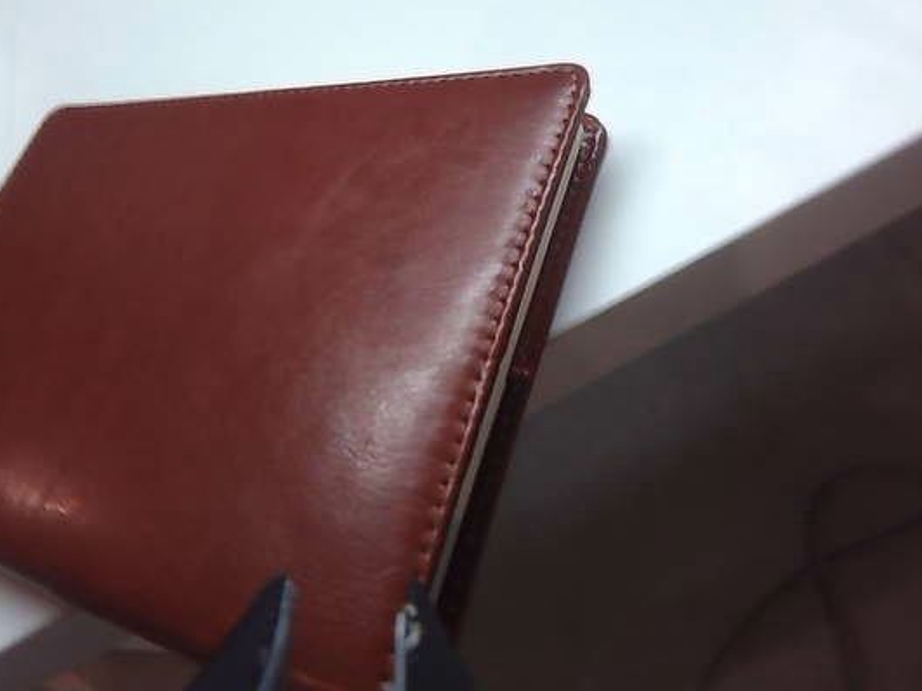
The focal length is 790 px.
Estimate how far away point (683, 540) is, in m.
0.835
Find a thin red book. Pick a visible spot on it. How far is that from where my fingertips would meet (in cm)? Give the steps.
Where the fingertips would meet: pixel (340, 579), depth: about 9.6 cm
Thin red book: pixel (250, 361), depth: about 18.5 cm
Forward = object depth - fingertip depth = 18.5 - 9.6 = 8.9 cm
Right of the fingertips: about -2.9 cm
Down from the fingertips: about -1.6 cm
Distance = sqrt(forward^2 + right^2 + down^2) = sqrt(8.9^2 + (-2.9)^2 + (-1.6)^2) = 9.5 cm
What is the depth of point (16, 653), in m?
0.206
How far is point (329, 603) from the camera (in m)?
0.144
